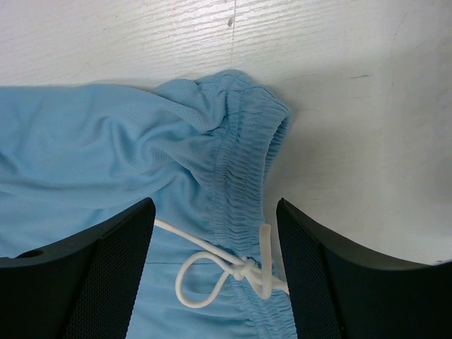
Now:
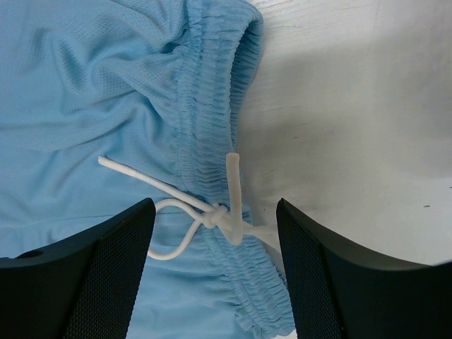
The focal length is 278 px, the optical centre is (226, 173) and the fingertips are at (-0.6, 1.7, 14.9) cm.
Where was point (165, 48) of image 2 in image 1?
[207, 132]
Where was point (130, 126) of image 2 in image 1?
[170, 189]
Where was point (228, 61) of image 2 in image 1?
[263, 150]
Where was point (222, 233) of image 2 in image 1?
[249, 284]
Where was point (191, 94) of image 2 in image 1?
[227, 168]
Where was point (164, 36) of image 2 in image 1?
[208, 125]
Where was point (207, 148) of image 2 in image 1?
[240, 213]
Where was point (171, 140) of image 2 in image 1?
[206, 202]
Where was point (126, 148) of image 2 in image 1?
[165, 207]
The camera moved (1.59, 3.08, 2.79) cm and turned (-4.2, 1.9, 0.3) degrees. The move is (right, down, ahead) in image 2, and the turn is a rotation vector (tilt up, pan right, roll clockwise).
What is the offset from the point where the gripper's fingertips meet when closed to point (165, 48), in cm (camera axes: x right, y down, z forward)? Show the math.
In image 1: (207, 132)
Lens distortion: small
Corrected for the turn = (207, 132) rotated by (4.2, -1.9, -0.3) degrees = (197, 111)
Shift in y = 111 − 48 = 63 px
Pixels from centre = 111 − 173 = -62 px
Depth = (focal length × move down − pixels from centre × move ahead) ÷ shift = (278 × 3.08 − (-62) × 2.79) ÷ 63 = (856.24 − (-172.98)) ÷ 63 = 1029.22 ÷ 63 = 16.3 cm
Right of the camera = (x − centre x) × depth ÷ focal length = (165 − 226) × 16.3 ÷ 278 = -3.6 cm
Down from the camera = (y − centre y) × depth ÷ focal length = (48 − 173) × 16.3 ÷ 278 = -7.3 cm
Offset = (right, down, depth) − fingertips = (-3.6, -7.3, 16.3) − (-0.6, 1.7, 14.9) = (-3.0, -9.0, 1.4) cm
Between the fingers? no
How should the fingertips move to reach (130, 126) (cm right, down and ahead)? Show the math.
In image 1: (170, 189)
Lens distortion: small
Corrected for the turn = (170, 189) rotated by (4.2, -1.9, -0.3) degrees = (160, 169)
Shift in y = 169 − 126 = 43 px
Pixels from centre = 169 − 173 = -4 px
Depth = (focal length × move down − pixels from centre × move ahead) ÷ shift = (278 × 3.08 − (-4) × 2.79) ÷ 43 = (856.24 − (-11.16)) ÷ 43 = 867.4 ÷ 43 = 20.2 cm
Right of the camera = (x − centre x) × depth ÷ focal length = (130 − 226) × 20.2 ÷ 278 = -7.0 cm
Down from the camera = (y − centre y) × depth ÷ focal length = (126 − 173) × 20.2 ÷ 278 = -3.4 cm
Offset = (right, down, depth) − fingertips = (-7.0, -3.4, 20.2) − (-0.6, 1.7, 14.9) = (-6.4, -5.1, 5.3) cm
Between the fingers? no
